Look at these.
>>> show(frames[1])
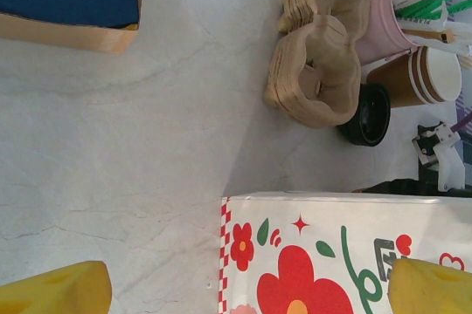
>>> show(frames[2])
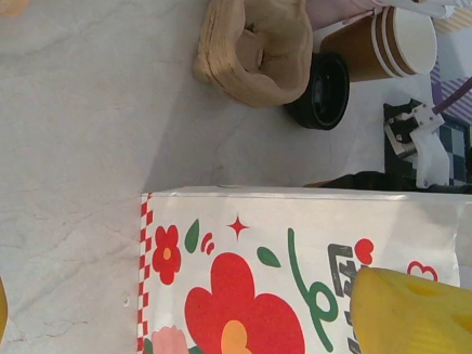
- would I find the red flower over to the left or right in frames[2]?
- left
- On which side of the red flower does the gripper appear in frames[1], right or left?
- left
